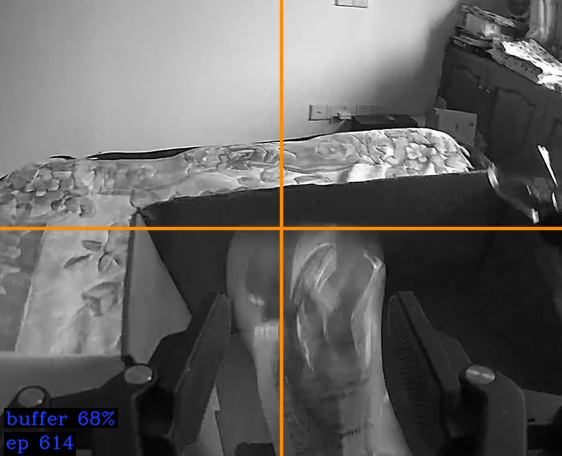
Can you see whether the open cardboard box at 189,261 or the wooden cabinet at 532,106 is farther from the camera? The wooden cabinet
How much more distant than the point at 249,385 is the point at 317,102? Approx. 5 ft
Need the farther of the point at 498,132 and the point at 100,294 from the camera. The point at 498,132
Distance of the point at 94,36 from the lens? Approx. 5 ft
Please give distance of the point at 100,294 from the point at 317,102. Approx. 5 ft
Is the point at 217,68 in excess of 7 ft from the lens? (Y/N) N
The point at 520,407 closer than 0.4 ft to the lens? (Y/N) Y
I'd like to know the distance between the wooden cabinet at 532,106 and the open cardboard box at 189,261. Approx. 5 ft
